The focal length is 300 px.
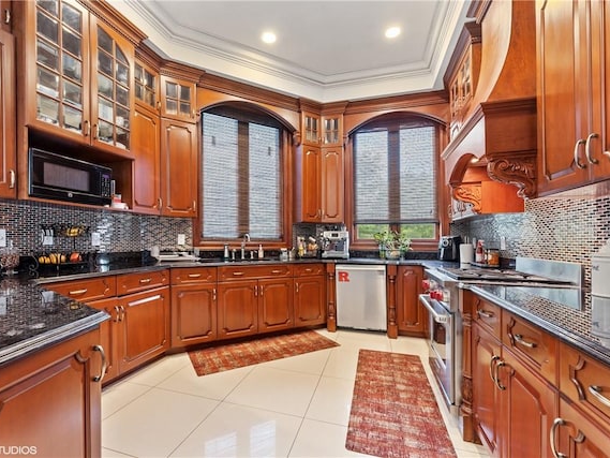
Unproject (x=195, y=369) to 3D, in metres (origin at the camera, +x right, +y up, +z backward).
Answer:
(-0.97, -1.24, -2.59)

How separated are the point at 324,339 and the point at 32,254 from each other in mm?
2797

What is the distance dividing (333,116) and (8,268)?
3.69 meters

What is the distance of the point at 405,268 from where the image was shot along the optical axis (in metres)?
3.45

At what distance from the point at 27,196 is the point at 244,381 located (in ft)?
6.58

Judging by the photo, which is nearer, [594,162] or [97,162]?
[594,162]

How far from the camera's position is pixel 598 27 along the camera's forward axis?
113cm

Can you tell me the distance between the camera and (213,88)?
3449 millimetres

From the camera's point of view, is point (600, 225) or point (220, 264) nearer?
point (600, 225)

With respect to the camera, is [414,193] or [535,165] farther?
[414,193]

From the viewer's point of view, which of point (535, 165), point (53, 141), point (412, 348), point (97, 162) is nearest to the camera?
point (535, 165)

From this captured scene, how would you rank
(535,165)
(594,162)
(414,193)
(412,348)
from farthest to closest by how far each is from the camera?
(414,193) > (412,348) > (535,165) > (594,162)

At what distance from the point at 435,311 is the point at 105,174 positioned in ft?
9.44

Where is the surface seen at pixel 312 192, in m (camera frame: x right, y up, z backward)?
(0.09, 0.49, -3.99)

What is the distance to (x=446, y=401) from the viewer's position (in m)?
2.05

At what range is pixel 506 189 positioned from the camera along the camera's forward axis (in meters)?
2.40

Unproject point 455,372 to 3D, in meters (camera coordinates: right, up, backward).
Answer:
(0.93, -0.89, -1.89)

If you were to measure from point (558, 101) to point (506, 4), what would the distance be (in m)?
0.85

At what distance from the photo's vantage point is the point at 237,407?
2.03 meters

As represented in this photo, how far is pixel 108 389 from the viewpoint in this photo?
7.22 feet

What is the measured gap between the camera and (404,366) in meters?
2.73

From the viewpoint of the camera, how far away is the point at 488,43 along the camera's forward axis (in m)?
2.06

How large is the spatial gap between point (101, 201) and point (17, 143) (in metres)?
0.67
